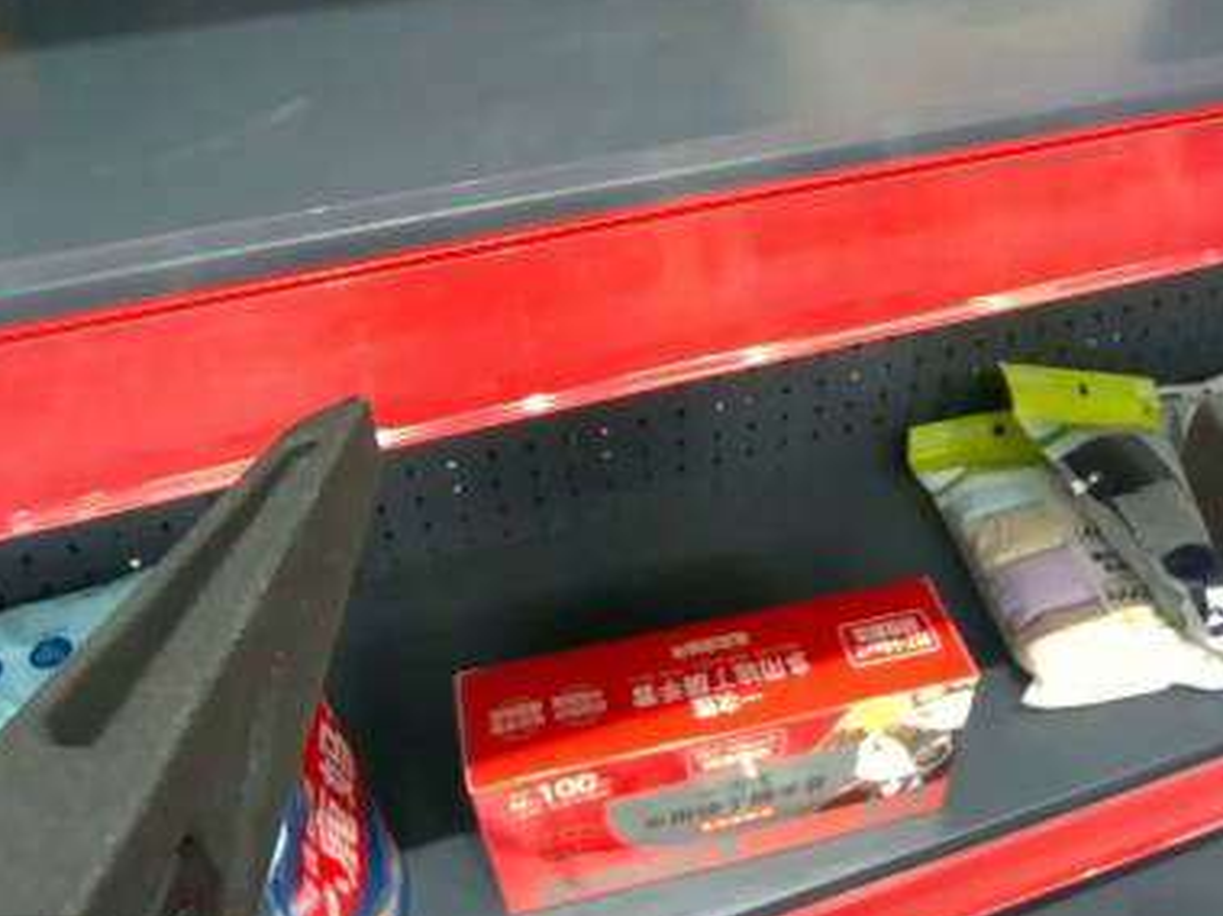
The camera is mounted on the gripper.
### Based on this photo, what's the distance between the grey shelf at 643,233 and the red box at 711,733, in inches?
11.7 inches

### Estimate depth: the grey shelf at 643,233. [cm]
22.8 centimetres

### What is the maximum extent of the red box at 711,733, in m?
0.235 metres

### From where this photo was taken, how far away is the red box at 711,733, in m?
0.474 metres

